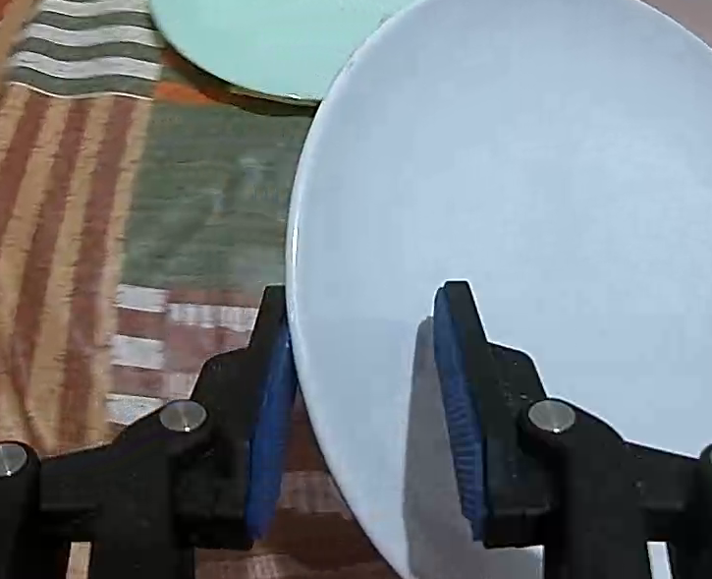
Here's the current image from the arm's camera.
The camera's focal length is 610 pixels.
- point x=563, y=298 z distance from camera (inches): 6
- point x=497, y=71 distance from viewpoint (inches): 6
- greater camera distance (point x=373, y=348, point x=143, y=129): point x=143, y=129
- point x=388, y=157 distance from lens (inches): 5
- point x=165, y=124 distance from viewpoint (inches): 11
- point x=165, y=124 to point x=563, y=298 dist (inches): 8
